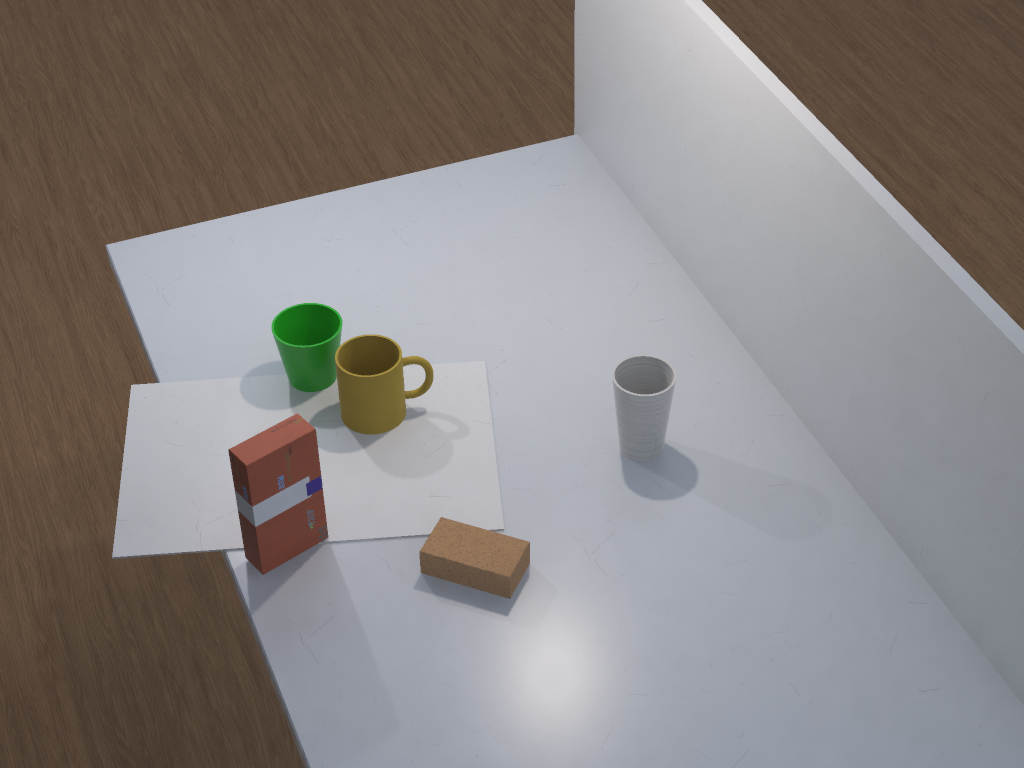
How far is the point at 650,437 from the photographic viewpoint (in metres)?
2.176

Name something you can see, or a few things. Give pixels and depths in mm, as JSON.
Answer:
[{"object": "cup", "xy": [643, 405], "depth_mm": 2135}, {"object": "box", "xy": [279, 493], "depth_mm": 2021}]

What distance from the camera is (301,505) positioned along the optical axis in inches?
80.93

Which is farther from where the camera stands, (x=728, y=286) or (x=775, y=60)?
(x=775, y=60)

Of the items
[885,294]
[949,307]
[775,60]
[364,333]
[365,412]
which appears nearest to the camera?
[949,307]

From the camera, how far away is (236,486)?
201.5 cm

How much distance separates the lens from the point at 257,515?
2016 millimetres

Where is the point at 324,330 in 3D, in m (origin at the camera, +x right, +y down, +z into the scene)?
(-0.235, -0.067, 2.325)

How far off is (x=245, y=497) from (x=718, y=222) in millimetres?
720

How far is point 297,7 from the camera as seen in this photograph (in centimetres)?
450.6

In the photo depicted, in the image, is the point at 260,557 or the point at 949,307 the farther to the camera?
the point at 260,557

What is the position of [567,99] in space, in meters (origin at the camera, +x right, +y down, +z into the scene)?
(0.125, -0.639, 4.166)

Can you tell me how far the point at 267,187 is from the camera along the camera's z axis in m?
3.922

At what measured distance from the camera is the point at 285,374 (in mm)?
2338

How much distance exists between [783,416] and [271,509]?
647 millimetres

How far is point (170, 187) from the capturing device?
392.9 cm

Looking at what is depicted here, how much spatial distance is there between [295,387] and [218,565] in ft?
2.797

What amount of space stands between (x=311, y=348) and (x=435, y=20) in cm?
234.8
